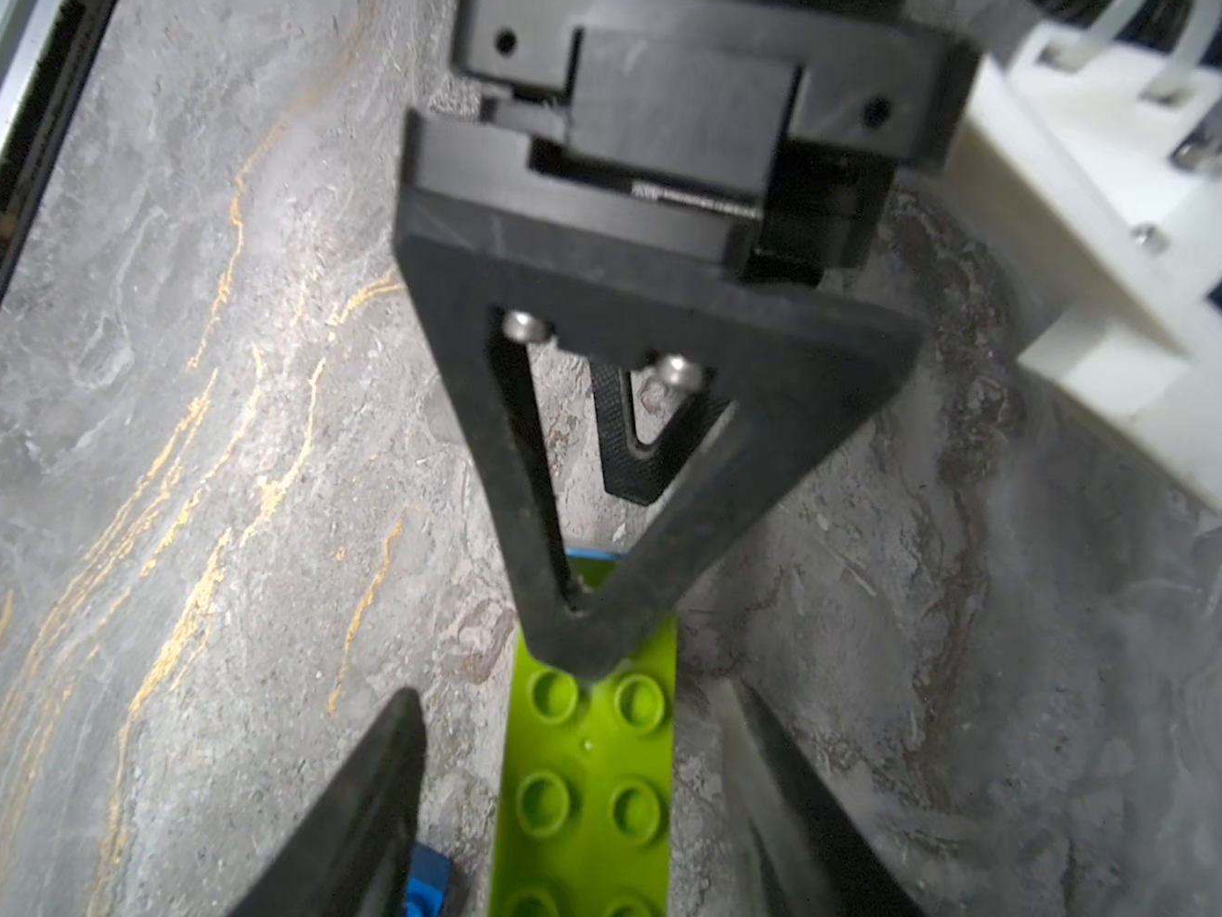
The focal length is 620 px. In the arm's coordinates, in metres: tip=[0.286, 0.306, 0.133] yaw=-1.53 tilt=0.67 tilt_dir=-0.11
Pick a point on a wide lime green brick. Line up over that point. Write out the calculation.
Wide lime green brick: at (582, 807)
Going straight down, the gripper lands at: (569, 686)
Offset right in the image ≈ 0.003 m
Offset up in the image ≈ -0.018 m
Image right, in the arm's axes = (cos(yaw), sin(yaw)) = (cos(-1.53), sin(-1.53)) = (0.041, -0.999)
Image up, in the arm's axes = (-sin(yaw), cos(yaw)) = (0.999, 0.041)
Move = offset right · image right + offset up · image up = 0.003 · (0.041, -0.999) + (-0.018) · (0.999, 0.041) = (-0.018, -0.004) m
Goal = tip + move = (0.286, 0.306) + (-0.018, -0.004) = (0.268, 0.302) m
Distance to move = √((-0.018)² + (-0.004)²) = 0.018 m
Lined up before the move (within 0.02 m)? 0.018 < 0.02, so yes
